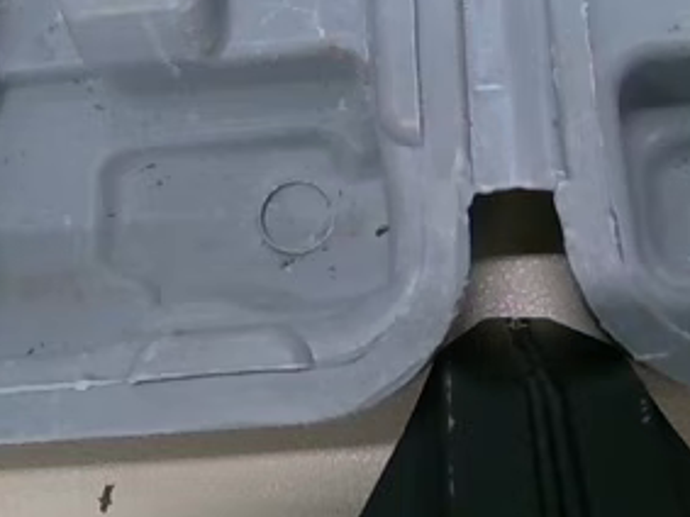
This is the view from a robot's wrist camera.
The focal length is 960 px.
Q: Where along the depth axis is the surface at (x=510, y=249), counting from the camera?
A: Approx. 9.8 cm
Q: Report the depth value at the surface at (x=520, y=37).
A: Approx. 9.1 cm
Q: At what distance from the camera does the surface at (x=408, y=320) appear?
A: Approx. 8.5 cm
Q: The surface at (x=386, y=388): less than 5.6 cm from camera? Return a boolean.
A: False
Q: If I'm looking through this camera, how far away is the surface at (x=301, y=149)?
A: Approx. 11.0 cm
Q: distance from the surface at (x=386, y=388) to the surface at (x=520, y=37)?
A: Approx. 3.6 cm
